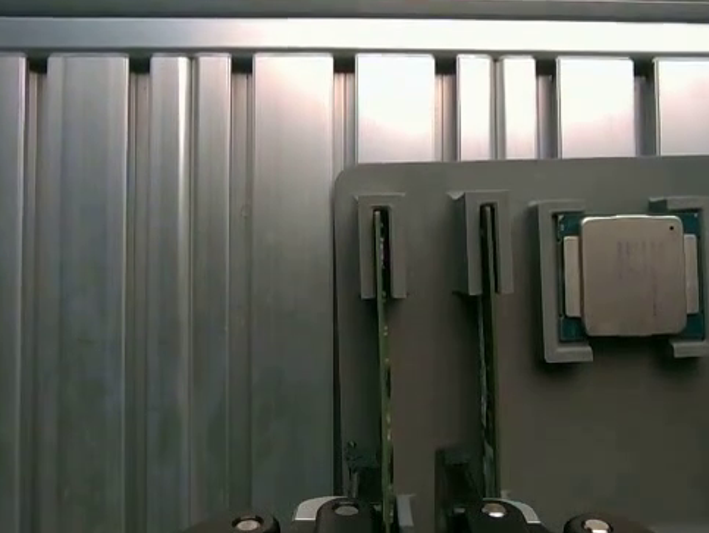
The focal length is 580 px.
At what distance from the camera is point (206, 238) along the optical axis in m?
0.225

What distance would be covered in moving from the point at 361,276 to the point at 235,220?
6.1cm

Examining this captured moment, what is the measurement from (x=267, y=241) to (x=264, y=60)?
0.071 meters

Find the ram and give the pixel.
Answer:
[385, 357]

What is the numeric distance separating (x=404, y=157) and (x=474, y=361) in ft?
0.269

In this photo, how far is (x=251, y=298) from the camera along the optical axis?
0.224 metres

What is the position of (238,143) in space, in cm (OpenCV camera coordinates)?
(-4.5, -4.8, 22.6)

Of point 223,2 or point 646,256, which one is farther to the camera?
point 223,2

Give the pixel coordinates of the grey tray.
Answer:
[426, 476]

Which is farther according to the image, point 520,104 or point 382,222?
point 520,104

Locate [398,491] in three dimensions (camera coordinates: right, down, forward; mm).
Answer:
(16, 82, 214)

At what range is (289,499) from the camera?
222mm

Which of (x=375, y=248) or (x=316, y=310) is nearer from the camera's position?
(x=375, y=248)

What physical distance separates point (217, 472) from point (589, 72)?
213mm

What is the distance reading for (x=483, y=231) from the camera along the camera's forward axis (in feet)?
0.628

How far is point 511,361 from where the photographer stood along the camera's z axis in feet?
0.701

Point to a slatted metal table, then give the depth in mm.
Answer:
(134,300), 225 mm

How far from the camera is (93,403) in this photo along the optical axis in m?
0.225

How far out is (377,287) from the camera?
19.0 centimetres

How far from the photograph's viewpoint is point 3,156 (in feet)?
0.739

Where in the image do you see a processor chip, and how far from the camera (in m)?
(631, 275), 0.200 m
